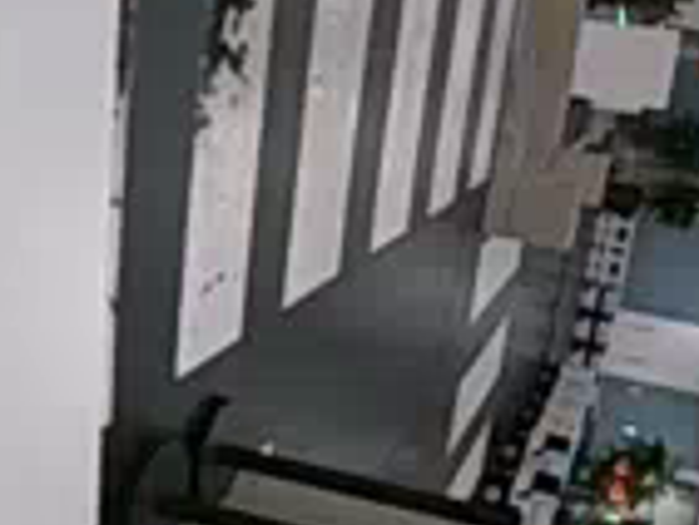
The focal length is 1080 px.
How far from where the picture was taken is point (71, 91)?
61.7 cm

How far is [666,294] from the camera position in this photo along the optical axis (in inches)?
605.45

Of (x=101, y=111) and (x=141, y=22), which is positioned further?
(x=141, y=22)

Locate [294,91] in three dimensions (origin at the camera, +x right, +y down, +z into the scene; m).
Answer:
(-0.155, -0.481, 3.128)

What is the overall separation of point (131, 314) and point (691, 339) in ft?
45.942

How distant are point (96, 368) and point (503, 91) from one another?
233.76 inches

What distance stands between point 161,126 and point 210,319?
2.111 ft

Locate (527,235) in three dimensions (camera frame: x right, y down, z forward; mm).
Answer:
(1121, -159, 6803)

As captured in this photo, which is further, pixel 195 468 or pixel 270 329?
pixel 270 329

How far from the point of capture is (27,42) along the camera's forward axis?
0.569 meters

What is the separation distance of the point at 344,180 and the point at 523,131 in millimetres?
3272

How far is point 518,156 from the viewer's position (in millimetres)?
6797

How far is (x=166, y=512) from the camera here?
2.623 metres

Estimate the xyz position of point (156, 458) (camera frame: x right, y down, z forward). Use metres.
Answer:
(-0.468, 0.478, 2.581)

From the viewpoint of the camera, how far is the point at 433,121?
4.888 meters

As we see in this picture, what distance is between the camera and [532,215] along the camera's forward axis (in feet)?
22.340

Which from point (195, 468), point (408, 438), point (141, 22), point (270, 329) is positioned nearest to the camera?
point (141, 22)

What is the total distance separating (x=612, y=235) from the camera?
603.91 inches

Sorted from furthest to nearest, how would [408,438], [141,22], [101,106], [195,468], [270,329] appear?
1. [408,438]
2. [270,329]
3. [195,468]
4. [141,22]
5. [101,106]

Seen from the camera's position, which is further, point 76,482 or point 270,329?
point 270,329

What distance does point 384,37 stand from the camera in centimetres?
388.6

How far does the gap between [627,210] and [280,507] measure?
41.606 feet

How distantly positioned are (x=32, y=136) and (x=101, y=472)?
6.337 ft
